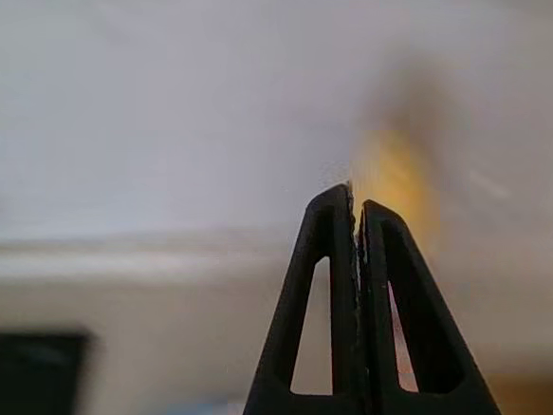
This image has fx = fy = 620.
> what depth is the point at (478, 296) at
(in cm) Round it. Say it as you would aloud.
fifty-five centimetres
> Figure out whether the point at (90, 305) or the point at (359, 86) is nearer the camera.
the point at (359, 86)
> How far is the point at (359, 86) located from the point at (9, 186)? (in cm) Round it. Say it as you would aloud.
twenty-eight centimetres
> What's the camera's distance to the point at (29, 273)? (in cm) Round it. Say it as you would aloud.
fifty-seven centimetres
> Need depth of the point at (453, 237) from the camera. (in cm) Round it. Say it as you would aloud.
fifty-four centimetres
